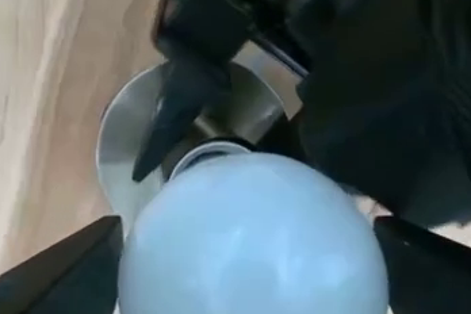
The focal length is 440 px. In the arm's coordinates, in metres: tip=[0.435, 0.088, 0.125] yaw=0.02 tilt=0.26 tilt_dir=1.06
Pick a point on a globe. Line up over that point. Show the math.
Globe: pixel (247, 268)
Going straight down, the gripper lands at: (254, 230)
Error right in the image ≈ -0.008 m
Error up in the image ≈ 0.003 m
Image right, in the arm's axes = (cos(yaw), sin(yaw)) = (cos(0.02), sin(0.02)) = (1.000, 0.020)
Image up, in the arm's axes = (-sin(yaw), cos(yaw)) = (-0.020, 1.000)
Move = error right × image right + error up × image up = -0.008 × (1.000, 0.020) + 0.003 × (-0.020, 1.000) = (-0.008, 0.003) m
Goal = tip + move = (0.435, 0.088) + (-0.008, 0.003) = (0.427, 0.091) m
Distance to move = √((-0.008)² + 0.003²) = 0.009 m
Already lined up (within 0.02 m)? 0.009 < 0.02, so yes
